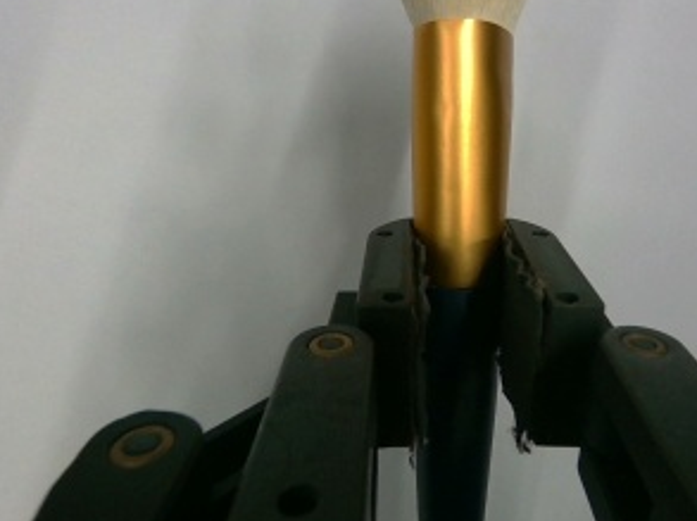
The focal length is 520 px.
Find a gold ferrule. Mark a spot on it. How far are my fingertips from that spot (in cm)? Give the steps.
Where the fingertips would meet: at (453, 282), depth ≈ 11.4 cm
Gold ferrule: at (462, 48), depth ≈ 7.9 cm
Forward = object depth - fingertip depth = 7.9 - 11.4 = -3.5 cm
Right of the fingertips ≈ -0.1 cm
Down from the fingertips ≈ -3.8 cm
Distance = √(forward² + right² + down²) = √((-3.5)² + (-0.1)² + (-3.8)²) = 5.2 cm
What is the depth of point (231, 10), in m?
0.159
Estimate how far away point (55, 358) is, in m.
0.153
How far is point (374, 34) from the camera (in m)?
0.157
